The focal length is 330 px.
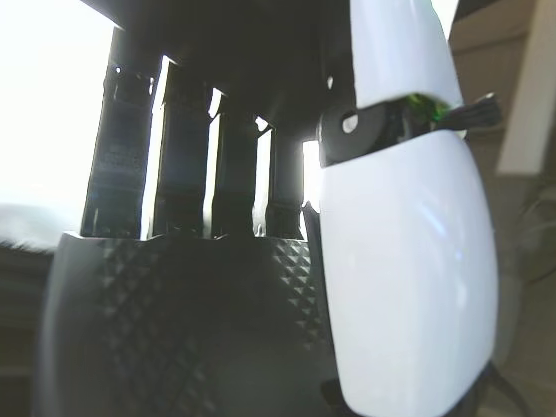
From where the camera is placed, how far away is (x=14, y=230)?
0.377 metres

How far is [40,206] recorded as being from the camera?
384 millimetres

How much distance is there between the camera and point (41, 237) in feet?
1.292

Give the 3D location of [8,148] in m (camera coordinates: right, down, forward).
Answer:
(-0.273, -0.061, 0.353)

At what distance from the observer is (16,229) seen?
14.88 inches

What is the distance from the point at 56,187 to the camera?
0.387 meters

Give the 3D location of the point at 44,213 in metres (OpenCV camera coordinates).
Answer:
(-0.262, 0.006, 0.389)

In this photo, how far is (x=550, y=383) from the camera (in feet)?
5.143

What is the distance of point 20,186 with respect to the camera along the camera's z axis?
36.8cm

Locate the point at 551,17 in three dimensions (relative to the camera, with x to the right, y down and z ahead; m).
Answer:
(1.575, -1.110, 1.790)

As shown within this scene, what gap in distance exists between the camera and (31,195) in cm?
37.6

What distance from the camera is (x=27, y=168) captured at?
36.7 cm
